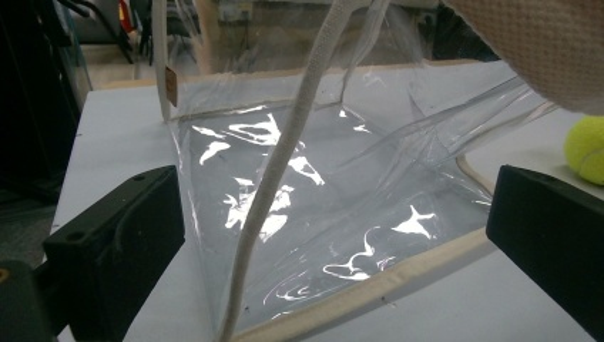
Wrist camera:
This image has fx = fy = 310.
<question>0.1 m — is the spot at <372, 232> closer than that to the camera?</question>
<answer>no</answer>
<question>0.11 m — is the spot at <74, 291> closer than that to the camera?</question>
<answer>yes</answer>
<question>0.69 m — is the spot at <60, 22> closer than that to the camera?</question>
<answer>no</answer>
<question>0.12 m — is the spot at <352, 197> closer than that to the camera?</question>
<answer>no</answer>
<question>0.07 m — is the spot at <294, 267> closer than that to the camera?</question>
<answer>no</answer>
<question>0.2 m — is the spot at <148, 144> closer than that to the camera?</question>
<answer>no</answer>
